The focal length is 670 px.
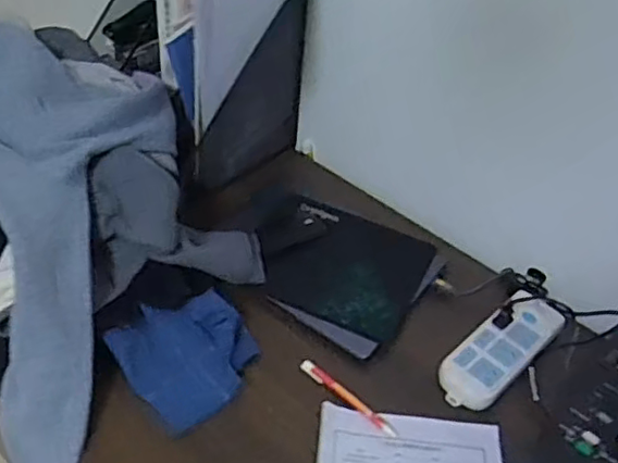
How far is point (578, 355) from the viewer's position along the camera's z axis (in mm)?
841

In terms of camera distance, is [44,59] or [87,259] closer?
[87,259]

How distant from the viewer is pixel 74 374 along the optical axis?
736mm

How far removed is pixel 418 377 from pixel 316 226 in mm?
256

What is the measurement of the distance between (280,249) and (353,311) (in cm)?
13.5

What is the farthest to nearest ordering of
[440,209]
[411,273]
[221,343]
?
[440,209]
[411,273]
[221,343]

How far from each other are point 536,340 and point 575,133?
26.5 cm

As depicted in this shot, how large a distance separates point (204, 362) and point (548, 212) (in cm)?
50.4

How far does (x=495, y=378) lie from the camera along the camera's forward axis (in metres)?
0.810

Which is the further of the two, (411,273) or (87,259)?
(411,273)

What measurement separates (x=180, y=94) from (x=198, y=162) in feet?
0.349

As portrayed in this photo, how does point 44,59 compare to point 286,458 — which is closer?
point 286,458

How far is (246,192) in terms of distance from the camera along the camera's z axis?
3.409ft

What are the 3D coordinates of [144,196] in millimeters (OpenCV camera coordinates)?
(-204, -44, 823)

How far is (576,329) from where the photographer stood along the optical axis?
3.061ft

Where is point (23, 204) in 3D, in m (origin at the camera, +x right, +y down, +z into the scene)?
(-0.323, -0.030, 0.748)

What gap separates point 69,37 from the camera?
0.993m

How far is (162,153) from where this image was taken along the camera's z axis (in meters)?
0.920

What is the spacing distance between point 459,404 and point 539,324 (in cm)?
15.9

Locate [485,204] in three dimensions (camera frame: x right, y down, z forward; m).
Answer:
(0.266, -0.040, 1.016)

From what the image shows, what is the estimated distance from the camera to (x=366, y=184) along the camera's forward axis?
1145 mm

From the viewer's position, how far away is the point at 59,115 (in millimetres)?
849

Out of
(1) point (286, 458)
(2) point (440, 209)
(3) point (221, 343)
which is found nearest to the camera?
(1) point (286, 458)
